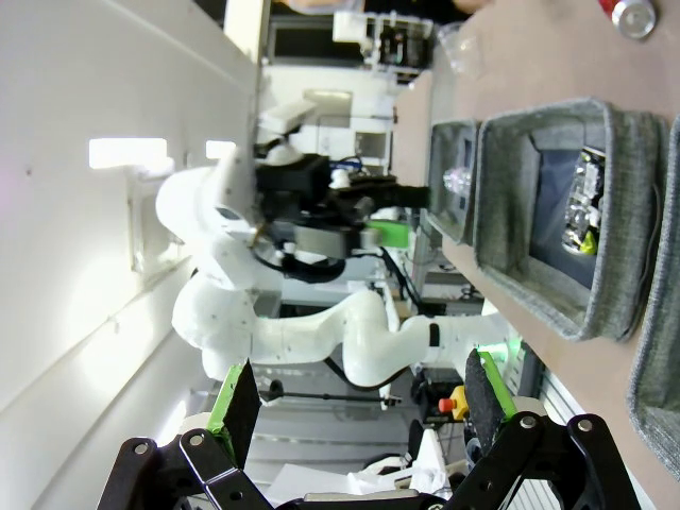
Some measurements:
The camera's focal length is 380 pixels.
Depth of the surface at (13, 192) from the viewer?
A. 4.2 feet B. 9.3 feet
A

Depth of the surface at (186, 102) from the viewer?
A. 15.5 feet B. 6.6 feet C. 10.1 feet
C

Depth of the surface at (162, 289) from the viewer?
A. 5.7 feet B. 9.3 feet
B

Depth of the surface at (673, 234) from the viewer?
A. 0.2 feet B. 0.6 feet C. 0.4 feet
B

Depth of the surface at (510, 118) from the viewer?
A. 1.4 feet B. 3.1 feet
A

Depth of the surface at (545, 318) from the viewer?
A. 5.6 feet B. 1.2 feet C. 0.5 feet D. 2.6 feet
B

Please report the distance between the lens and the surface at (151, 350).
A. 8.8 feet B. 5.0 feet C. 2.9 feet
A

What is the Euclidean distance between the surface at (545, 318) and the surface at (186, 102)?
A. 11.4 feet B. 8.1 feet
A

